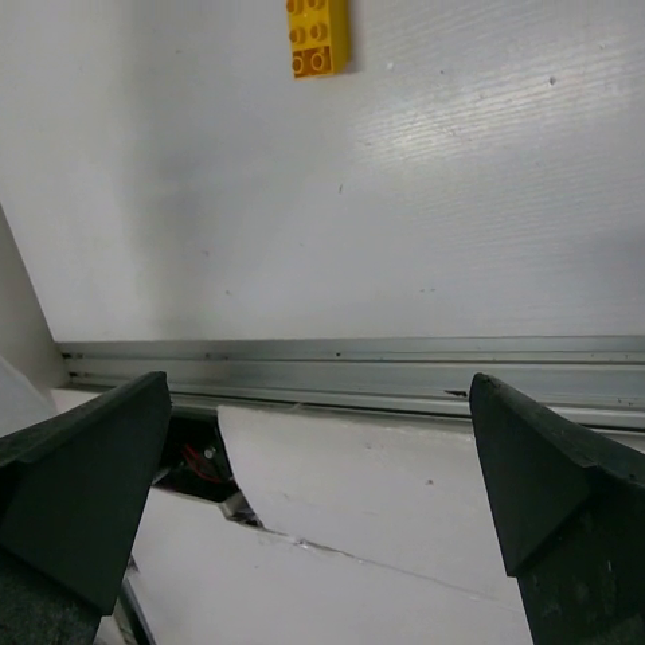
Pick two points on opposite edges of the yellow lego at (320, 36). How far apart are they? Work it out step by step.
Physical span ≈ 3.7 cm
Opposite edges: (290, 39), (350, 34)
Span in the image = √((350 − 290)² + (39 − 34)²) = 60 px
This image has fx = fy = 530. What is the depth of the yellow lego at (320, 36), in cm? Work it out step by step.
Distance = focal length × physical span ÷ span in the image = 530 × 3.7 ÷ 60 = 32.7 cm
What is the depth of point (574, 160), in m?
0.267
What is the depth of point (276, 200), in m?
0.397
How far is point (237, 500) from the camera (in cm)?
59.1
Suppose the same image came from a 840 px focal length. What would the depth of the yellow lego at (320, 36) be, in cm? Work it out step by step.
Distance = focal length × physical span ÷ span in the image = 840 × 3.7 ÷ 60 = 51.8 cm
